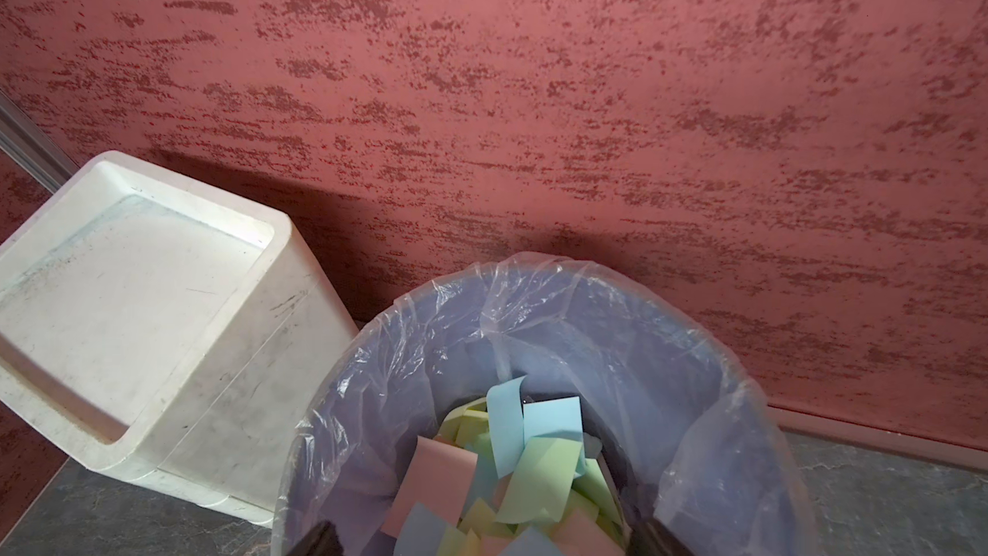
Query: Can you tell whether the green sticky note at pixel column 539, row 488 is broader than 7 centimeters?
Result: No
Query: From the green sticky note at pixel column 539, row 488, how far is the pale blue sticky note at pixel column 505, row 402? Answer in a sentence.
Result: Taking depth into account, the green sticky note at pixel column 539, row 488 and the pale blue sticky note at pixel column 505, row 402 are 6.7 centimeters apart.
